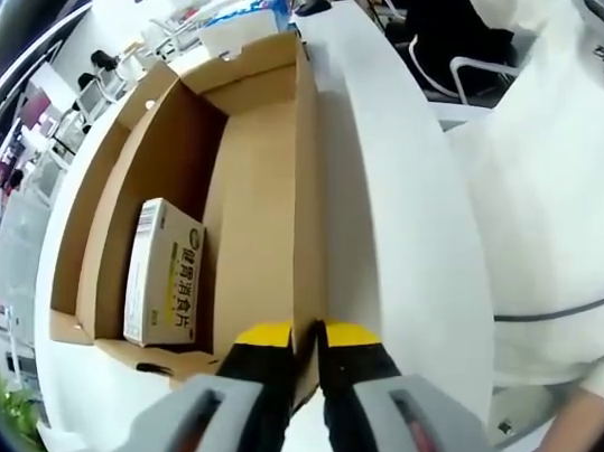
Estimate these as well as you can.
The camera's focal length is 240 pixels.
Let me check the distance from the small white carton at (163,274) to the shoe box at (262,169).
0.141 m.
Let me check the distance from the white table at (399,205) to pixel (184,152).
0.231 m.
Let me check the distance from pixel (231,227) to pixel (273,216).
0.046 m.
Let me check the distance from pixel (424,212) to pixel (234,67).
0.248 m.
